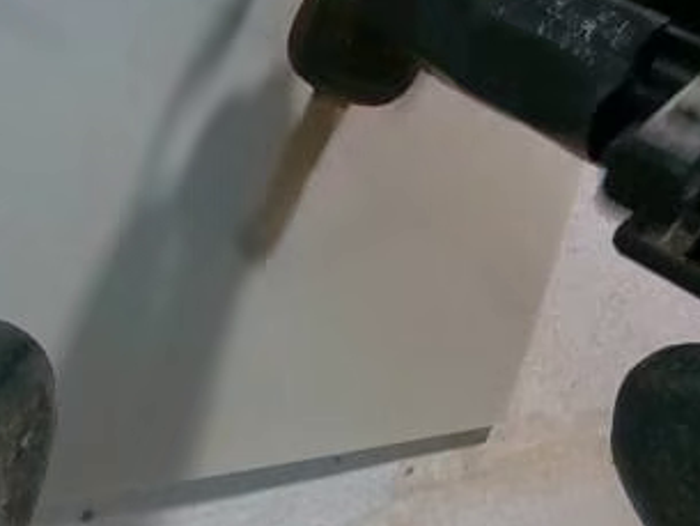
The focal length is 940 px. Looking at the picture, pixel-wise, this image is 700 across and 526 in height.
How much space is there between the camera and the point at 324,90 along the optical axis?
20.6cm

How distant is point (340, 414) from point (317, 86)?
0.359 ft

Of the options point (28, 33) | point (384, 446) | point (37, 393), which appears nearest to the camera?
point (37, 393)

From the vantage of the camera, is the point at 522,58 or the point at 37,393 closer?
the point at 37,393

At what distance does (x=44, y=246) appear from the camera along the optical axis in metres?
0.20

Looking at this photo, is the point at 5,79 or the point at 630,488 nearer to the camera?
the point at 630,488

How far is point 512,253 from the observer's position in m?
0.29

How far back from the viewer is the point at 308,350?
0.834 feet

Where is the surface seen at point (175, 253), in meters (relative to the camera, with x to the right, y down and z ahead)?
(-0.041, -0.002, 0.215)

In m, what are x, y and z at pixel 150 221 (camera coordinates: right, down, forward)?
(-0.045, -0.009, 0.208)

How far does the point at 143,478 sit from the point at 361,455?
7.8 centimetres

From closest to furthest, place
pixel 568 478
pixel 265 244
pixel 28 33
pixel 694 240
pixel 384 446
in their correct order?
pixel 694 240 → pixel 28 33 → pixel 265 244 → pixel 384 446 → pixel 568 478

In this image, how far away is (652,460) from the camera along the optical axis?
0.10 m

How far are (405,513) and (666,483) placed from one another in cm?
23.4

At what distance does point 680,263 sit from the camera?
151mm

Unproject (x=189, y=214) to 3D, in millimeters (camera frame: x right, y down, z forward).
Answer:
(-37, -11, 213)

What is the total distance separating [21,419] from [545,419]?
280 millimetres

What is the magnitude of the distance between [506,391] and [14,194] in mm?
191

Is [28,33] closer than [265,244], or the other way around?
[28,33]

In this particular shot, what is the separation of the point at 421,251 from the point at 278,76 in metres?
0.07

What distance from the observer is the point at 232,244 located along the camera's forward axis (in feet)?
0.74

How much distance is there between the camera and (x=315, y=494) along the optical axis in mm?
285

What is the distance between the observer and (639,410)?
0.323 feet
